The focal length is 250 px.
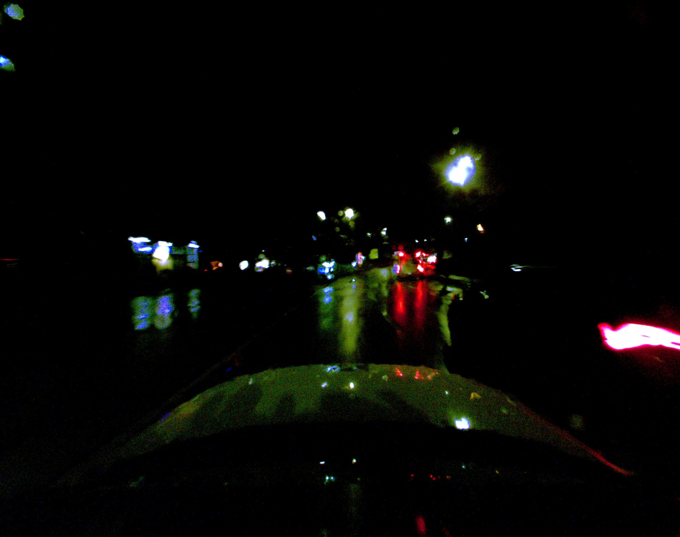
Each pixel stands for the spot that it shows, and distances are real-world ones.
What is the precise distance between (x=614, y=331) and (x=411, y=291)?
26.5 m

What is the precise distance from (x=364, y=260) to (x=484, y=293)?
73.1m

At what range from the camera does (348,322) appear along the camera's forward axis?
7008mm

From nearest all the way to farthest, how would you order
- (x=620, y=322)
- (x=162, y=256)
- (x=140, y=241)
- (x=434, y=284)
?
(x=620, y=322)
(x=434, y=284)
(x=140, y=241)
(x=162, y=256)

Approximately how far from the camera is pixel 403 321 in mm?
7067

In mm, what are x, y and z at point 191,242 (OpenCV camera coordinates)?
(-15543, -2497, 25849)

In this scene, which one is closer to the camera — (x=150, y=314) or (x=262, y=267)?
(x=150, y=314)

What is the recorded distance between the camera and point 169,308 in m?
9.21

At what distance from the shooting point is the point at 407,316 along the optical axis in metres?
7.69

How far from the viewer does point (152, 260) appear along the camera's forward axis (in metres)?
36.5

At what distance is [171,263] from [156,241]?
6.91m

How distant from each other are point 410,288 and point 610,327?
86.8ft

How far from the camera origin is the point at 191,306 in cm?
995

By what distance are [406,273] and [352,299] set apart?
1782cm

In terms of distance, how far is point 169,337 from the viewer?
5516 millimetres

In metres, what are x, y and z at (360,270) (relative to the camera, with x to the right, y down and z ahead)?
(4.72, 1.15, 77.23)

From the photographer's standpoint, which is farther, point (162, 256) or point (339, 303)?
point (162, 256)

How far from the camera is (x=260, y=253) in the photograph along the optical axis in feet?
128

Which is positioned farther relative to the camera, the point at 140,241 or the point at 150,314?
the point at 140,241

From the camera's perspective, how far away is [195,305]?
10.1m

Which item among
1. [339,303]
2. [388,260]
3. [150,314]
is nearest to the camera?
[150,314]

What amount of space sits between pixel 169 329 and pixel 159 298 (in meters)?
7.68

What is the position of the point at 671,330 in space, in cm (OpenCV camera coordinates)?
(220, 42, 171)
